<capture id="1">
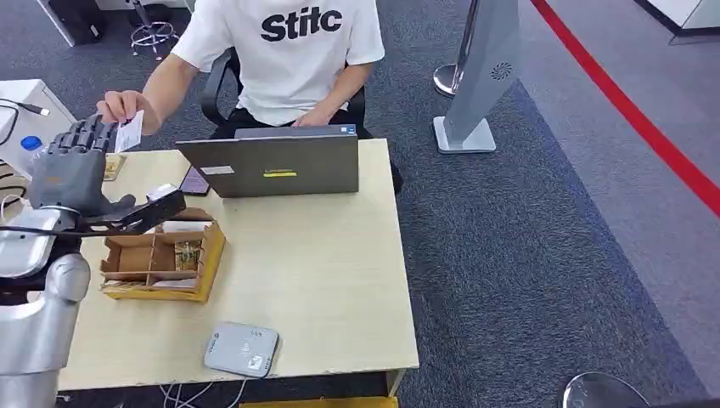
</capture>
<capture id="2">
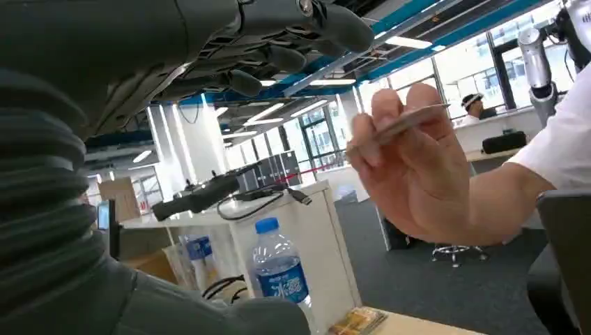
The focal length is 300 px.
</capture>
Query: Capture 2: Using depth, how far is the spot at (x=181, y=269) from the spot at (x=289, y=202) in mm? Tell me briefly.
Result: 633 millimeters or so.
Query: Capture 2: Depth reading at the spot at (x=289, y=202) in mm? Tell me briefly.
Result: About 486 millimeters from the camera.
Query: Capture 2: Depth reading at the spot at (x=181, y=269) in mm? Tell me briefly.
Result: About 937 millimeters.
